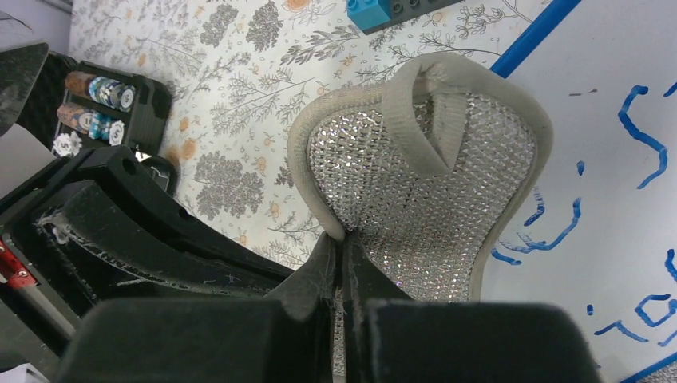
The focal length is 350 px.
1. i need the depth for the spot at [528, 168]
Roughly 12.7 cm.
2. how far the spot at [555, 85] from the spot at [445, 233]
Roughly 19.9 cm.
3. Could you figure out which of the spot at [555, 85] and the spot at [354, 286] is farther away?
The spot at [555, 85].
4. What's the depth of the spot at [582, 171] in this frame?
Roughly 25.0 cm.
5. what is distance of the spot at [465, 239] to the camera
Roughly 14.3 cm.
